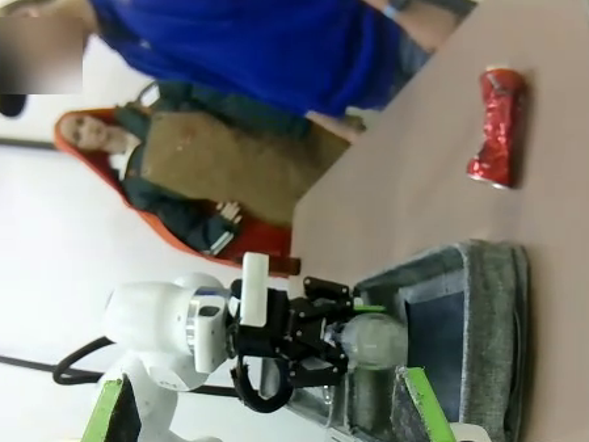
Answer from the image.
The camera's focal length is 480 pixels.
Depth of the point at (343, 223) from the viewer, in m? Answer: Its depth is about 1.045 meters.
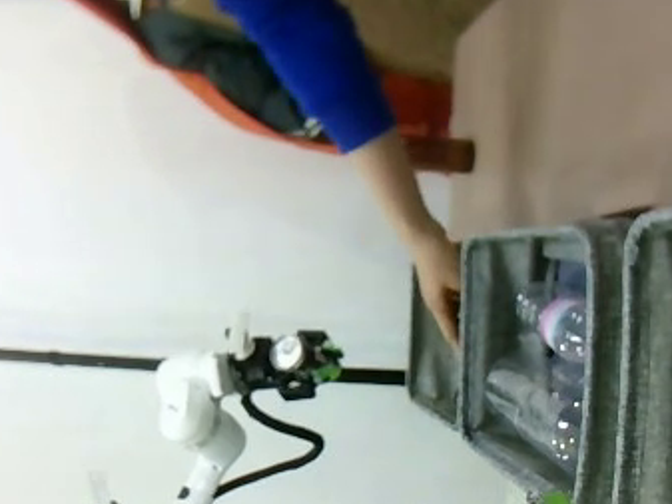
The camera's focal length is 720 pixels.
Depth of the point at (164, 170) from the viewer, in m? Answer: Its depth is about 1.521 meters.
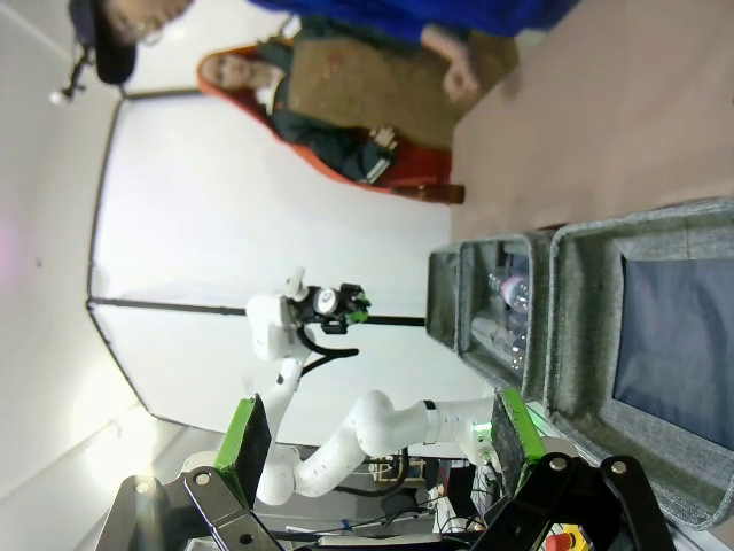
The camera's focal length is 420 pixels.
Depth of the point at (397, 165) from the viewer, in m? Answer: Its depth is about 1.426 meters.
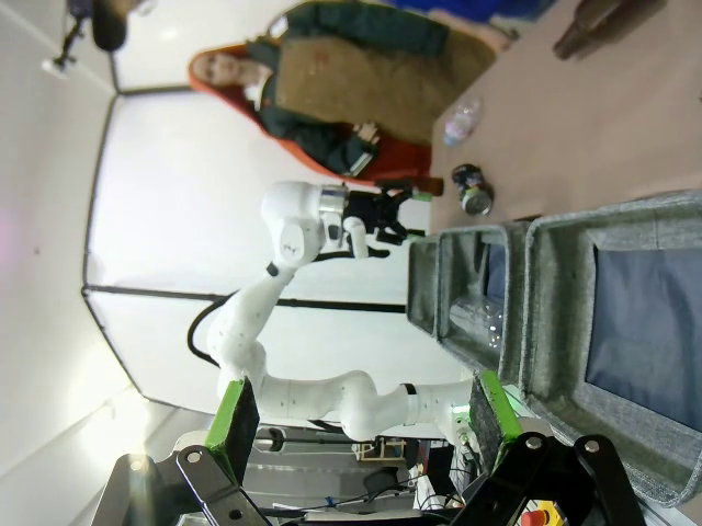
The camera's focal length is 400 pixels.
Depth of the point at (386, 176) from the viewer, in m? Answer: Its depth is about 1.447 meters.
